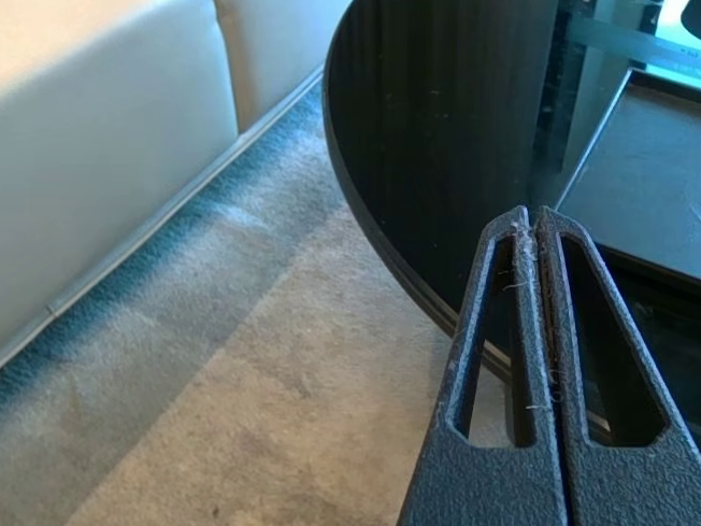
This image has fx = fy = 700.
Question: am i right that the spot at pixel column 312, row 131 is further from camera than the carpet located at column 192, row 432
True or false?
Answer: True.

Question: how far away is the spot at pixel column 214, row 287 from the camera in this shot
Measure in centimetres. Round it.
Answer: The camera is 109 centimetres from the spot at pixel column 214, row 287.

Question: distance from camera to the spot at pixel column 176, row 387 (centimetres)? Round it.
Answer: Depth: 97 centimetres.

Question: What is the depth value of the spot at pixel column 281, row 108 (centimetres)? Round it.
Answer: I'd estimate 119 centimetres.

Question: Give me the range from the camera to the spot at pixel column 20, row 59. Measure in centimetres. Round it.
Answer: Close to 75 centimetres.

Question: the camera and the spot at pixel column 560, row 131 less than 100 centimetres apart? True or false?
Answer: True.

